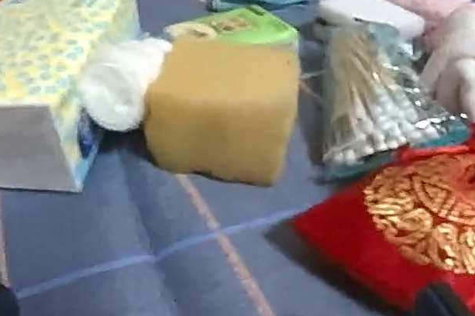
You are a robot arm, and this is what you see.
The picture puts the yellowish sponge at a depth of 8 inches.
